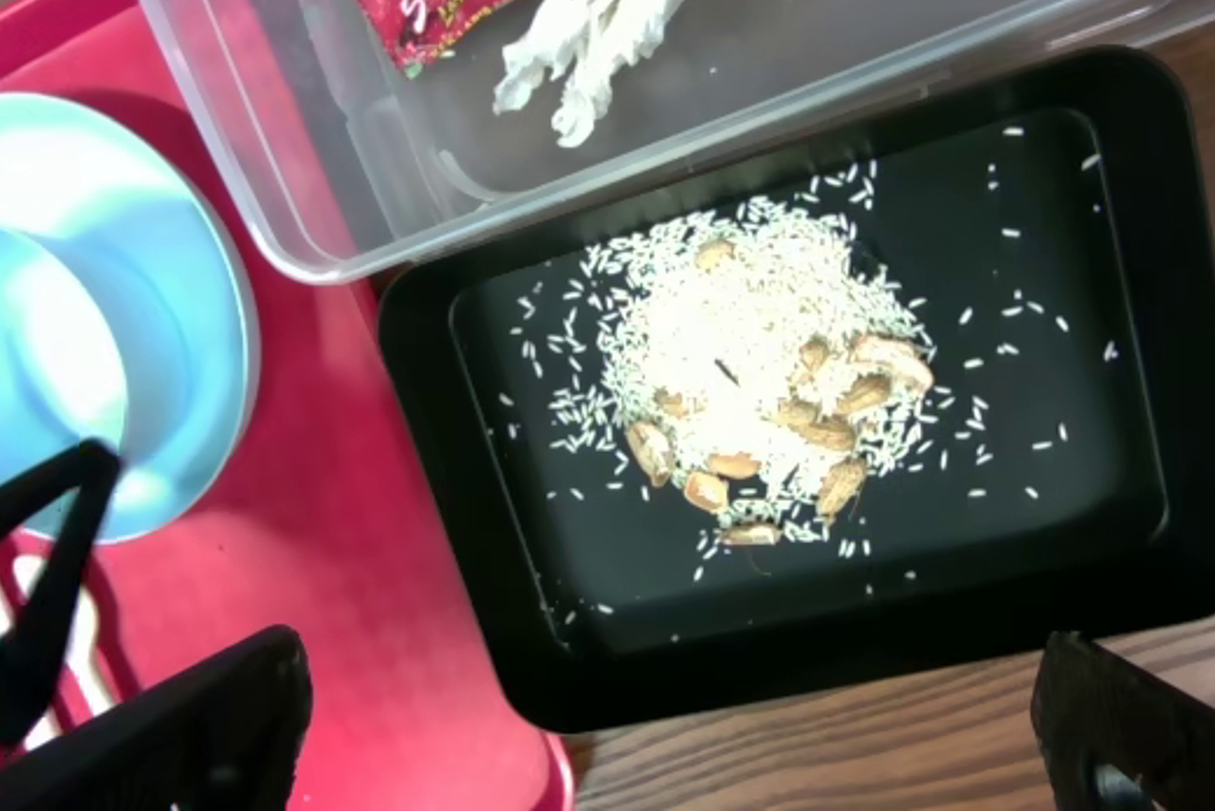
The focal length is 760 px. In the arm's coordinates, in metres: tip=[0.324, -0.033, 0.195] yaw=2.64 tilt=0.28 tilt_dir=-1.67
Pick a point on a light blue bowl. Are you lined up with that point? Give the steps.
Light blue bowl: at (15, 342)
Spot straight below the gripper: (731, 393)
Error right in the image: about -0.312 m
Error up in the image: about 0.014 m
Image right, in the arm's axes = (cos(yaw), sin(yaw)) = (cos(2.64), sin(2.64)) = (-0.877, 0.481)
Image up, in the arm's axes = (-sin(yaw), cos(yaw)) = (-0.481, -0.877)
Move = error right * image right + error up * image up = -0.312 * (-0.877, 0.481) + 0.014 * (-0.481, -0.877) = (0.267, -0.162) m
Target = tip + move = (0.324, -0.033) + (0.267, -0.162) = (0.591, -0.195) m
Length of the move = sqrt(0.267^2 + (-0.162)^2) = 0.312 m
Lined up (within 0.02 m)? 0.312 >= 0.02, so no
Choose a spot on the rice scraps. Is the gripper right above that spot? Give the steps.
Rice scraps: at (746, 379)
Spot straight below the gripper: (731, 393)
Error right in the image: about 0.006 m
Error up in the image: about 0.006 m
Image right, in the arm's axes = (cos(yaw), sin(yaw)) = (cos(2.64), sin(2.64)) = (-0.877, 0.481)
Image up, in the arm's axes = (-sin(yaw), cos(yaw)) = (-0.481, -0.877)
Move = error right * image right + error up * image up = 0.006 * (-0.877, 0.481) + 0.006 * (-0.481, -0.877) = (-0.008, -0.002) m
Target = tip + move = (0.324, -0.033) + (-0.008, -0.002) = (0.316, -0.035) m
Length of the move = sqrt((-0.008)^2 + (-0.002)^2) = 0.008 m
Lined up (within 0.02 m)? 0.008 < 0.02, so yes
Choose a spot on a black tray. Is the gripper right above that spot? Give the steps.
Black tray: at (1146, 484)
Spot straight below the gripper: (731, 393)
Error right in the image: about 0.153 m
Error up in the image: about -0.031 m
Image right, in the arm's axes = (cos(yaw), sin(yaw)) = (cos(2.64), sin(2.64)) = (-0.877, 0.481)
Image up, in the arm's axes = (-sin(yaw), cos(yaw)) = (-0.481, -0.877)
Move = error right * image right + error up * image up = 0.153 * (-0.877, 0.481) + (-0.031) * (-0.481, -0.877) = (-0.119, 0.101) m
Target = tip + move = (0.324, -0.033) + (-0.119, 0.101) = (0.205, 0.068) m
Length of the move = sqrt((-0.119)^2 + 0.101^2) = 0.156 m
Lined up (within 0.02 m)? 0.156 >= 0.02, so no
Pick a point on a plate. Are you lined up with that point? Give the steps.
Plate: at (176, 274)
Spot straight below the gripper: (731, 393)
Error right in the image: about -0.222 m
Error up in the image: about 0.043 m
Image right, in the arm's axes = (cos(yaw), sin(yaw)) = (cos(2.64), sin(2.64)) = (-0.877, 0.481)
Image up, in the arm's axes = (-sin(yaw), cos(yaw)) = (-0.481, -0.877)
Move = error right * image right + error up * image up = -0.222 * (-0.877, 0.481) + 0.043 * (-0.481, -0.877) = (0.174, -0.144) m
Target = tip + move = (0.324, -0.033) + (0.174, -0.144) = (0.498, -0.177) m
Length of the move = sqrt(0.174^2 + (-0.144)^2) = 0.226 m
Lined up (within 0.02 m)? 0.226 >= 0.02, so no
